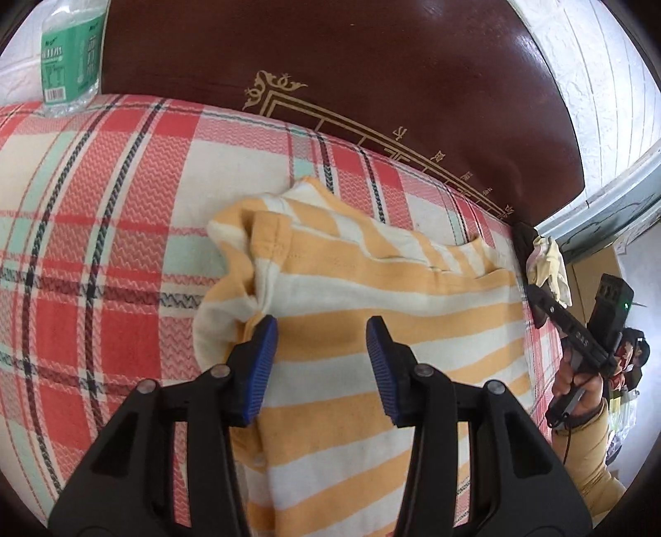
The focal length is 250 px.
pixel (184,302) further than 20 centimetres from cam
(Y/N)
N
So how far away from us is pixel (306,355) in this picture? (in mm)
122 millimetres
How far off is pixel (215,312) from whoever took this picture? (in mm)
102 millimetres
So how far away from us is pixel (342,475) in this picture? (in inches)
3.9 inches
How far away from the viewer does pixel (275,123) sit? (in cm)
21.2 centimetres
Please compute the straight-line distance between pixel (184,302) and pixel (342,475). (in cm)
12.6 centimetres
